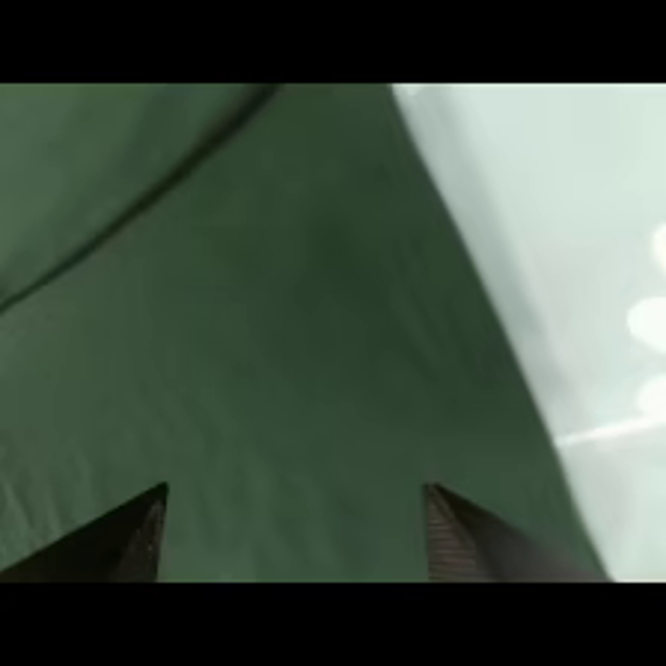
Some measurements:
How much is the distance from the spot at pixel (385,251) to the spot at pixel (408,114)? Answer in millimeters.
roughly 42 mm
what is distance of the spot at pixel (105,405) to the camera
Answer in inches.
roughly 14 in
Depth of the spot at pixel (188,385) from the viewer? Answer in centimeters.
roughly 30 cm
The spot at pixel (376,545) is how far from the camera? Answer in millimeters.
roughly 260 mm
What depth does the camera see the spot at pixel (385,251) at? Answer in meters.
roughly 0.22 m
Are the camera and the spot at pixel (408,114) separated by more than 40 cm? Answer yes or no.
no
